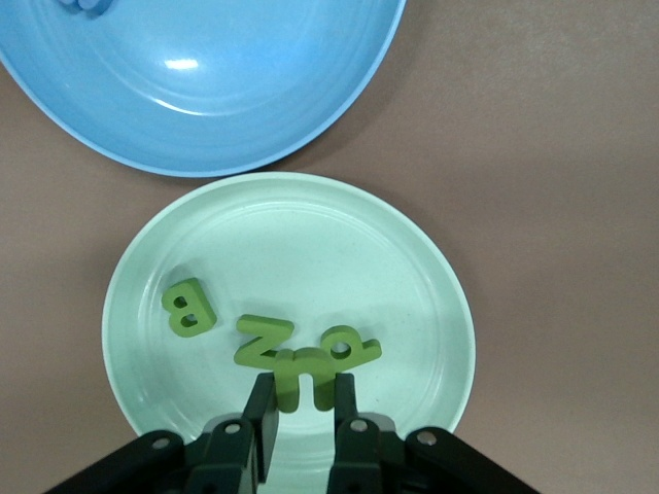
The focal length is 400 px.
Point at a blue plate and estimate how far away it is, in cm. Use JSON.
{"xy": [202, 87], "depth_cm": 20.3}
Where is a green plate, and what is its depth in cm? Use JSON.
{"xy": [303, 249], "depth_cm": 21.8}
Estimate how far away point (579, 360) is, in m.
0.230
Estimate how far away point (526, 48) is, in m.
0.194
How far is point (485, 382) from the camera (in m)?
0.237
